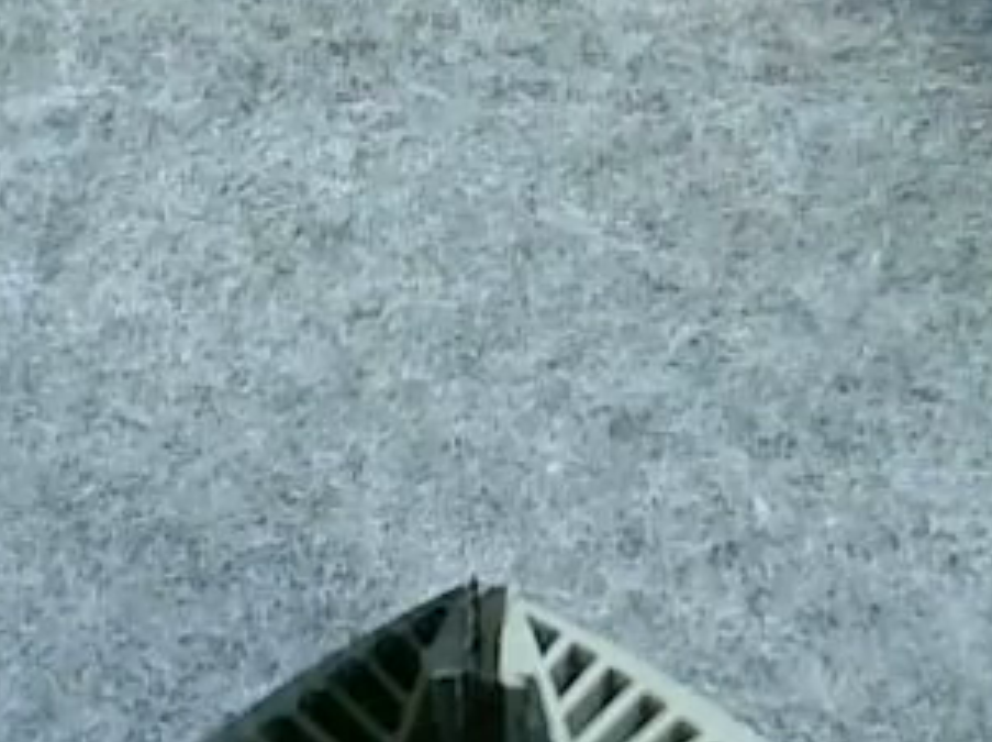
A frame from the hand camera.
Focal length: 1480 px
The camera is 6.1 in above the floor.
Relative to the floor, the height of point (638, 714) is 1.7 in.
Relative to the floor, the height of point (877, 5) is 0.0 in.
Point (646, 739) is 1.9 in above the floor.
